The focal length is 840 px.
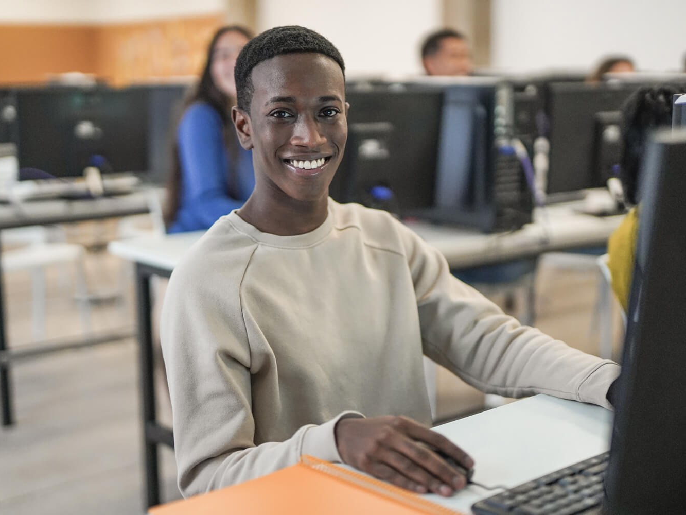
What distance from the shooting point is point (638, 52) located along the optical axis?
6.09 metres

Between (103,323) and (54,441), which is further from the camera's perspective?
(103,323)

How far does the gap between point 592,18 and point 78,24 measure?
7.48 m

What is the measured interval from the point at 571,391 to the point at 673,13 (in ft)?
17.9

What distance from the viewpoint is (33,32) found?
428 inches

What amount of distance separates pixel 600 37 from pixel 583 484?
5999 millimetres

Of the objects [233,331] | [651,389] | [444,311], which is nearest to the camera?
[651,389]

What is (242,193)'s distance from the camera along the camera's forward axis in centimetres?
267

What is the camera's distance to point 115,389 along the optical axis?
11.5ft

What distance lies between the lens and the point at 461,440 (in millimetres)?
1029

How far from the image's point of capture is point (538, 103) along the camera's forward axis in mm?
2739

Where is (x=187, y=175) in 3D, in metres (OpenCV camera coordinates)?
(-0.50, -0.26, 2.69)

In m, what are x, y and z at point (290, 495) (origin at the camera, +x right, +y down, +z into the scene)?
(-0.05, 0.24, 0.84)

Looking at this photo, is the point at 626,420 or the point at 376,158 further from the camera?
the point at 376,158

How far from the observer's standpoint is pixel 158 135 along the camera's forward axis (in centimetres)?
395

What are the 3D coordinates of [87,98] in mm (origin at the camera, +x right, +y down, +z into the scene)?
(-1054, -658, 3476)

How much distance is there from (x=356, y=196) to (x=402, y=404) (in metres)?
1.30

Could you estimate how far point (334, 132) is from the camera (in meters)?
1.19

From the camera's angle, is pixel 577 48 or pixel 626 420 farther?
pixel 577 48

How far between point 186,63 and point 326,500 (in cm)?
955

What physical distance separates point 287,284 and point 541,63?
6.00 meters

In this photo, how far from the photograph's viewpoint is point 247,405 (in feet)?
3.46

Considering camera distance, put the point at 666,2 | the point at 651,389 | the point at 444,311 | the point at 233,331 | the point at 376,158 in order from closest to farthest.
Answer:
the point at 651,389 → the point at 233,331 → the point at 444,311 → the point at 376,158 → the point at 666,2
